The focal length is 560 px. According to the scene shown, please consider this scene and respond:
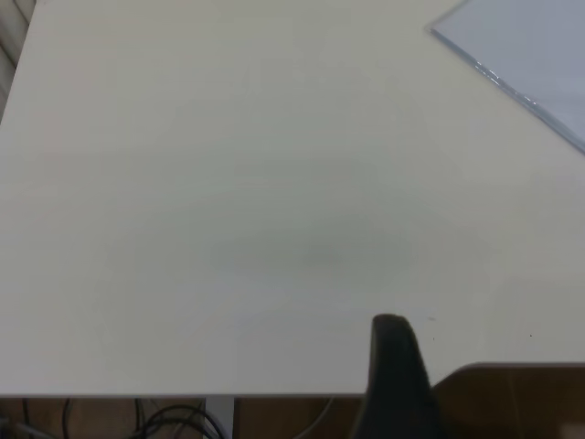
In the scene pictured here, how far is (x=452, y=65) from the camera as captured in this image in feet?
1.92

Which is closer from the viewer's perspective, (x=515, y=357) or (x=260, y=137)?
(x=515, y=357)

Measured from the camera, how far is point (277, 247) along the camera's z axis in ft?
1.66

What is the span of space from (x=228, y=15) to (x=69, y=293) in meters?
0.34

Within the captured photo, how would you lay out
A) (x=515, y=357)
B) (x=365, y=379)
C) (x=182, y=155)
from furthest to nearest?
(x=182, y=155)
(x=515, y=357)
(x=365, y=379)

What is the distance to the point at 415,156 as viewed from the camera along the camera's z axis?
54.0 cm

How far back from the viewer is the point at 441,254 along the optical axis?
0.50m

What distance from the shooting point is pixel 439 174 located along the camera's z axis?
1.746 feet

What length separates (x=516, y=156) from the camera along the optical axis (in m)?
0.54

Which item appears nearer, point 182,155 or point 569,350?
point 569,350

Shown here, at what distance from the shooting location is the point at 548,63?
1.901 ft

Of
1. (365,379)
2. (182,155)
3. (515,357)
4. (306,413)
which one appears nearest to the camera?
(365,379)

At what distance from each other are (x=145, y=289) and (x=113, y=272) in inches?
1.35

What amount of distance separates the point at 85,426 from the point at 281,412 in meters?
0.44

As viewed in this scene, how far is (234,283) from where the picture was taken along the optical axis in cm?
49.3

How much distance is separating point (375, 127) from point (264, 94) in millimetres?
119

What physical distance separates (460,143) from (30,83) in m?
0.44

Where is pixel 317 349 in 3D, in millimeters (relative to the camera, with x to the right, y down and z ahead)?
(16, 103, 468)

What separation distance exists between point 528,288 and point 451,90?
0.706 ft

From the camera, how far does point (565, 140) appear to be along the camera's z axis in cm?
54.2

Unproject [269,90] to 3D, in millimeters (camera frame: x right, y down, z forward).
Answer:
(-31, -141, 579)

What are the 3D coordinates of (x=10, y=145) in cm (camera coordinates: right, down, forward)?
(-28.5, -7.9, 55.9)

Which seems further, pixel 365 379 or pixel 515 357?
pixel 515 357
